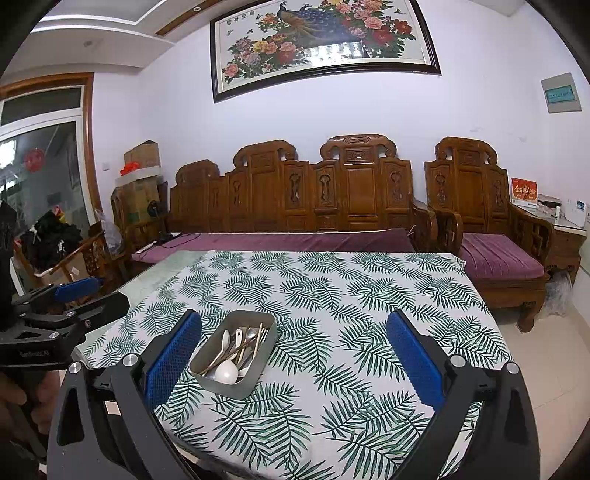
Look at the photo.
Comparing how far pixel <250, 165> and pixel <296, 357> are from the camera, the farther is pixel <250, 165>.
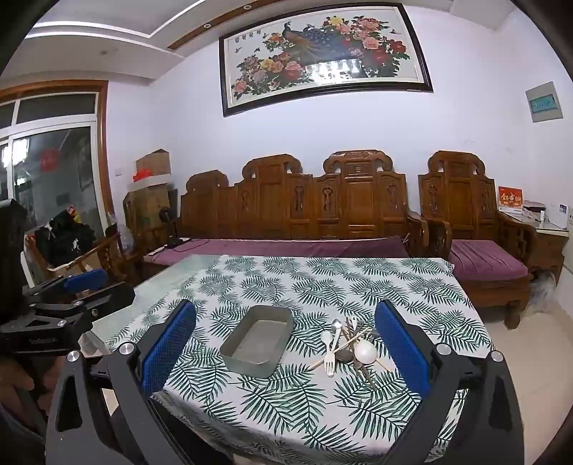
Comparing how far pixel <444, 245> and pixel <413, 276> are from the camera, the farther is pixel <444, 245>.
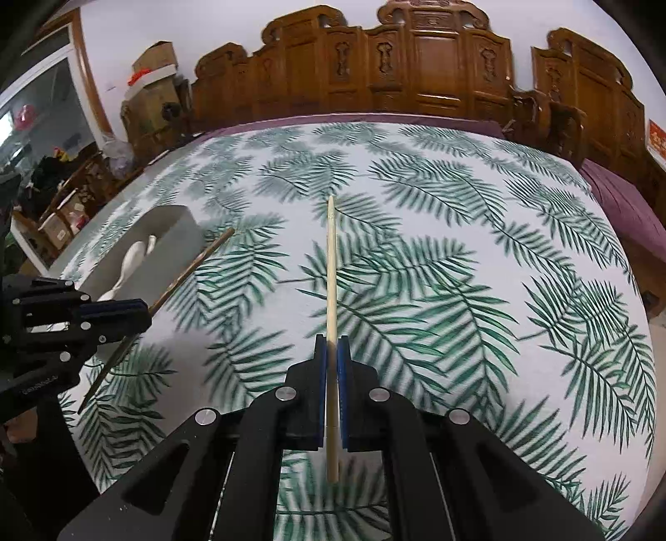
Comparing how far pixel <358, 428> and pixel <154, 227> are from the camera, the farther is pixel <154, 227>.
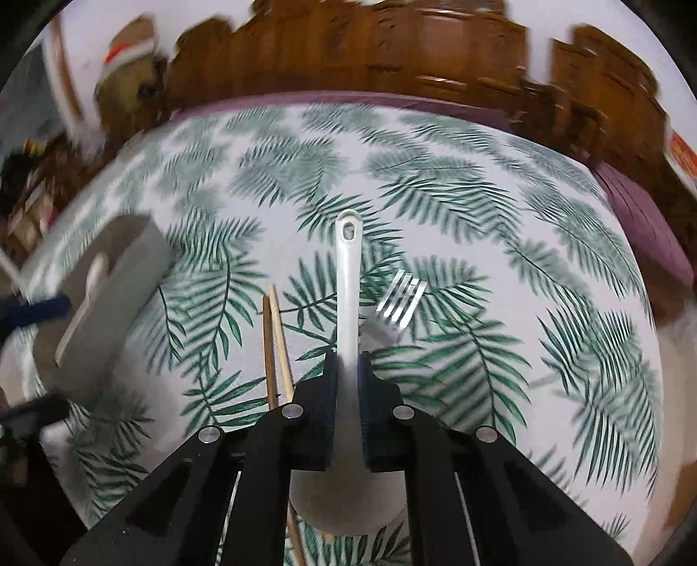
Comparing how far pixel <126, 244> and pixel <395, 431> are from the camera, the farther is pixel <126, 244>.
